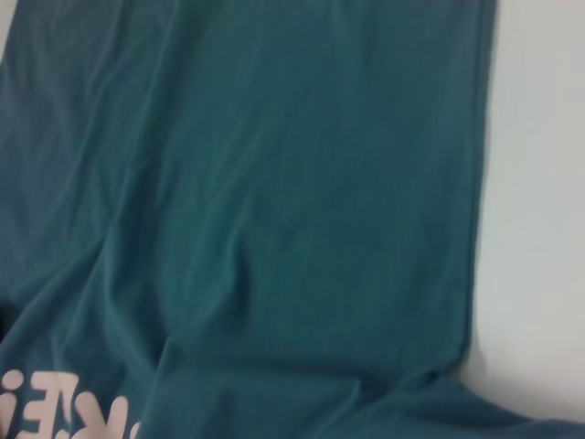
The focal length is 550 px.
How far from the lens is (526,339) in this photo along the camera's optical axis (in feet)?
0.858

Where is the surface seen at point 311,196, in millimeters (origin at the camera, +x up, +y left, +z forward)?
(16, -8, 342)

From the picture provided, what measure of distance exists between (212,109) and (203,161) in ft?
0.144

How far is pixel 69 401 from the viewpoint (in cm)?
35.3

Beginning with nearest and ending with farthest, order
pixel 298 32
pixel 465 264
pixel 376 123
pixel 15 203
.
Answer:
pixel 465 264, pixel 376 123, pixel 298 32, pixel 15 203

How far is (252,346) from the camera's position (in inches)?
12.07

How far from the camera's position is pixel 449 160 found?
1.019 ft

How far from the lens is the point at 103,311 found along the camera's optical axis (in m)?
0.377

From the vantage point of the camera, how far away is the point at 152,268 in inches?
14.92

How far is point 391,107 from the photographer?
1.106ft

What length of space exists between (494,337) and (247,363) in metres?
0.128

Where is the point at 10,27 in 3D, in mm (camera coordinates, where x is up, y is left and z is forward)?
(213, 315, 613)

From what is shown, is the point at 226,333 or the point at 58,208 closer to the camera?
the point at 226,333

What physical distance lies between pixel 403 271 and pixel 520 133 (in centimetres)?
9.7

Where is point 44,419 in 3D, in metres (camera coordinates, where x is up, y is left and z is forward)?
(-0.135, 0.173, 0.382)

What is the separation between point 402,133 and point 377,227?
0.059m

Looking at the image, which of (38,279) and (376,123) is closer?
(376,123)

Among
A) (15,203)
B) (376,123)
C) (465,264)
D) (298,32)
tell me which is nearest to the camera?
(465,264)

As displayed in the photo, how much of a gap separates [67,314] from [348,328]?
21.9 centimetres

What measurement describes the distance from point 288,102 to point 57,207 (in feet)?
0.718

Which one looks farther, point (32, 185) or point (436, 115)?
point (32, 185)

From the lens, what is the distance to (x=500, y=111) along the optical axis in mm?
310

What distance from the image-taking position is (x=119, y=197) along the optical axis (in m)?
0.429
